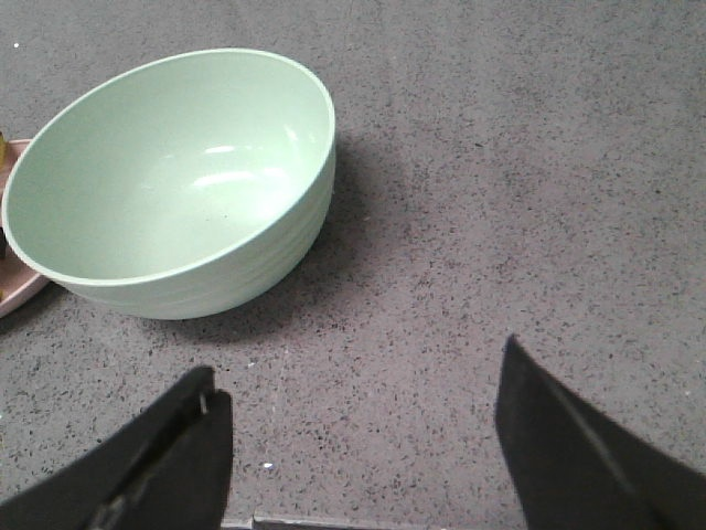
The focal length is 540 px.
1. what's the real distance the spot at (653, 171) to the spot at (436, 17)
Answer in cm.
26.7 centimetres
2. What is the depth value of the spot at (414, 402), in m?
0.298 metres
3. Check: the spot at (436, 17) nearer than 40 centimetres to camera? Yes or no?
No
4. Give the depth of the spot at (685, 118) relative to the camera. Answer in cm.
39.6 centimetres
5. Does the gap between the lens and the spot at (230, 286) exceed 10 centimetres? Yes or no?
Yes
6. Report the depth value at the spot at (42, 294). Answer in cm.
39.0 centimetres
